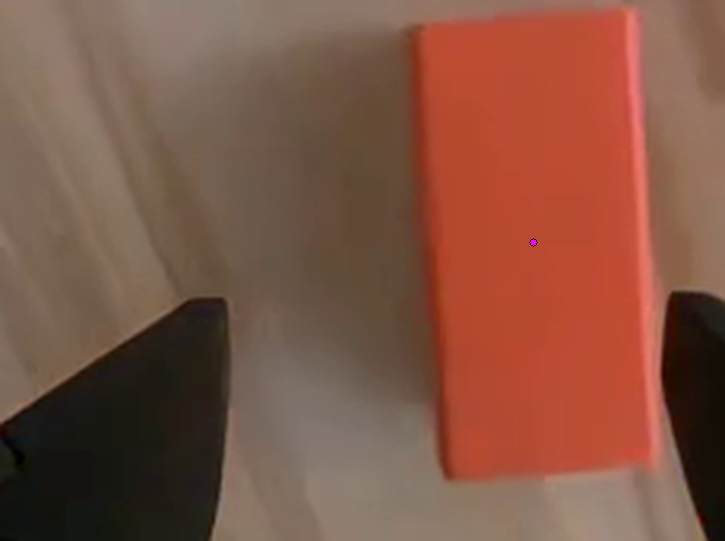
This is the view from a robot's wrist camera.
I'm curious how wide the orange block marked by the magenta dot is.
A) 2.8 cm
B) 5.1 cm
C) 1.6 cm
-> A
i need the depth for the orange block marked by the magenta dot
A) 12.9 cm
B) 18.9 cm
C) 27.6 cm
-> A
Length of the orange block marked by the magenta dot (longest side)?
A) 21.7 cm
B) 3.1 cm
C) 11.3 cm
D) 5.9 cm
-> D
